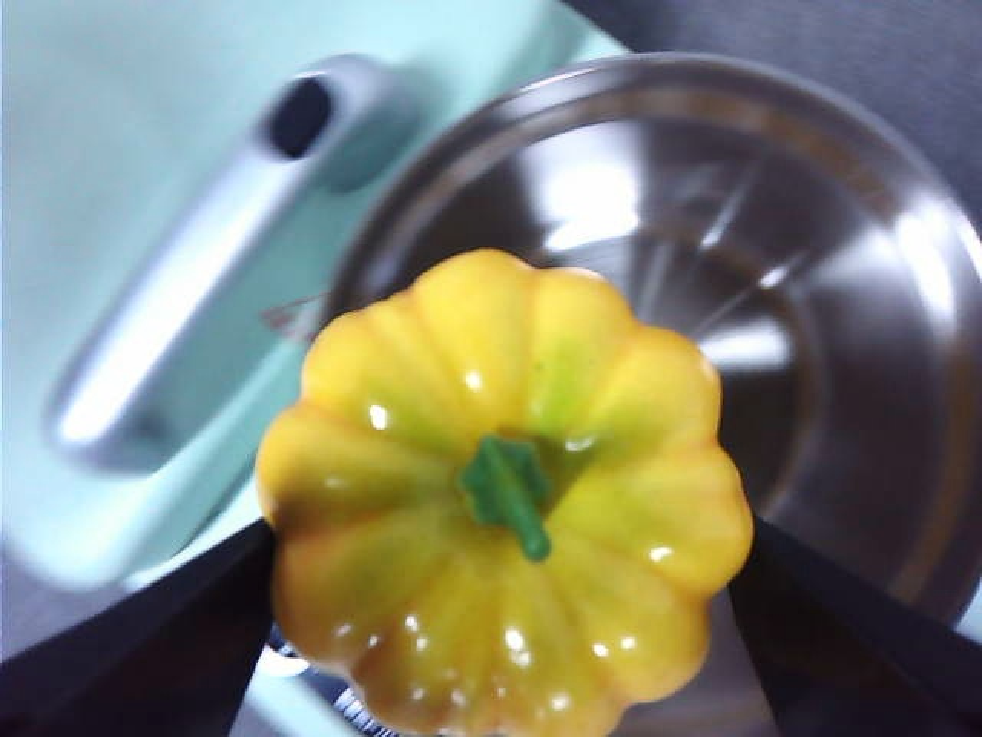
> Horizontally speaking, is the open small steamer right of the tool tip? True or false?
True
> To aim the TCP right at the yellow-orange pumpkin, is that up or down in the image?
Up
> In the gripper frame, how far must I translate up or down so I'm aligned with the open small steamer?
Up by 2.1 centimeters
